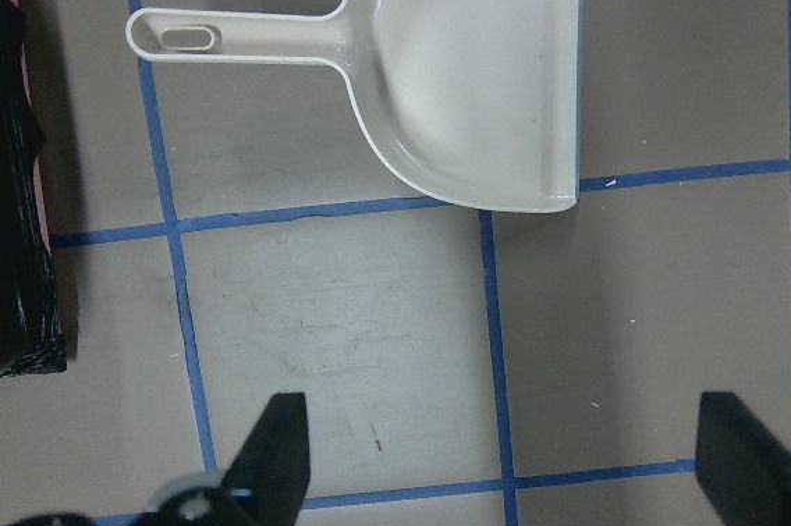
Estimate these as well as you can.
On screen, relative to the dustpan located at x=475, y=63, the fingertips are lower.
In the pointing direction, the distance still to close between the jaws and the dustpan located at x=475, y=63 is 346 mm.
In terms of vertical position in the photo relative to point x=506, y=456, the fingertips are further up.
